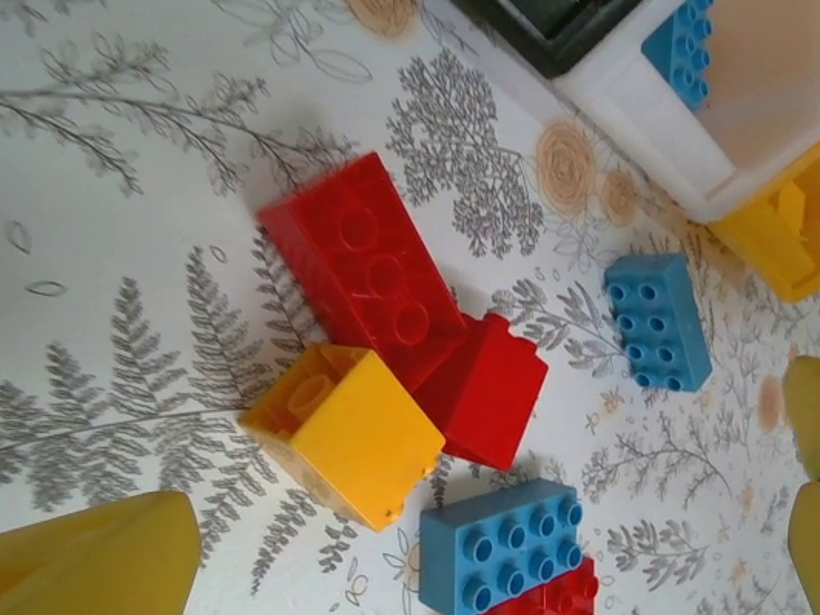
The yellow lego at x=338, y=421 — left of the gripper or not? Yes.
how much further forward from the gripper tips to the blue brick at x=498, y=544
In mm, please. 78 mm.
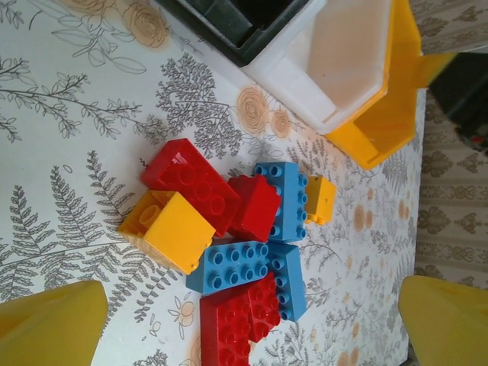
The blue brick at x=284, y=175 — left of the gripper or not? No.
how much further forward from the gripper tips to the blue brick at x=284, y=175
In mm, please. 148 mm.
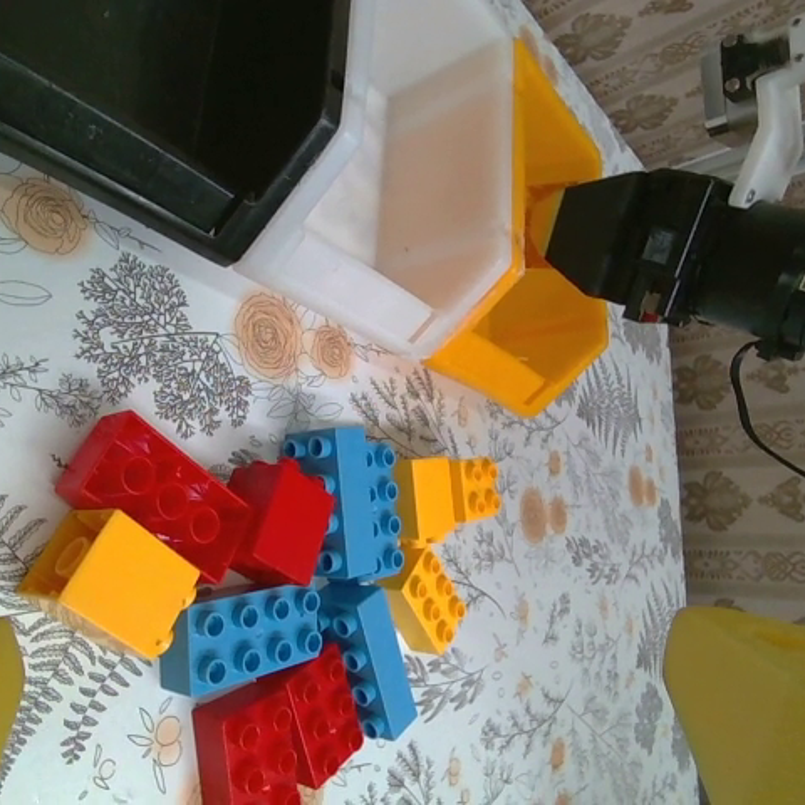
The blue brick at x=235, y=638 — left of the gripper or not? Yes.
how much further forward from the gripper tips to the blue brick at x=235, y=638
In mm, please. 109 mm.
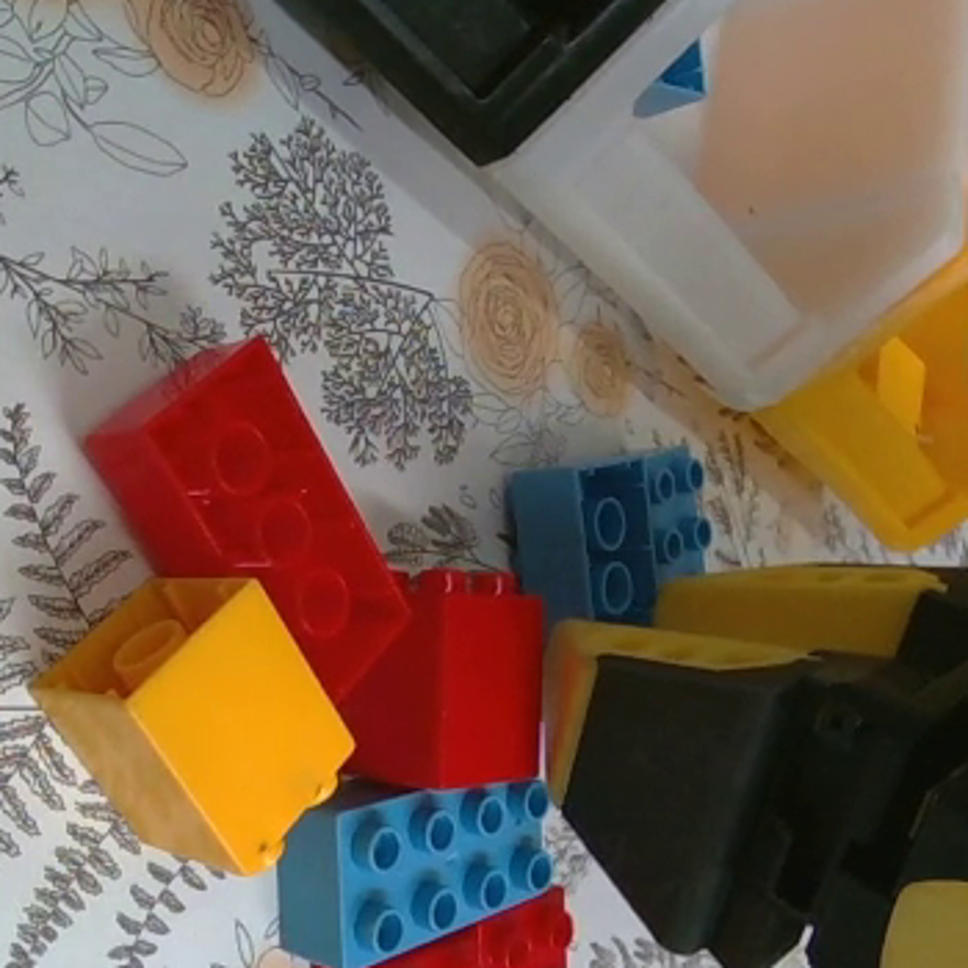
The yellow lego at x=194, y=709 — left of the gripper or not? Yes.
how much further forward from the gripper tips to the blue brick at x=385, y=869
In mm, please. 92 mm.
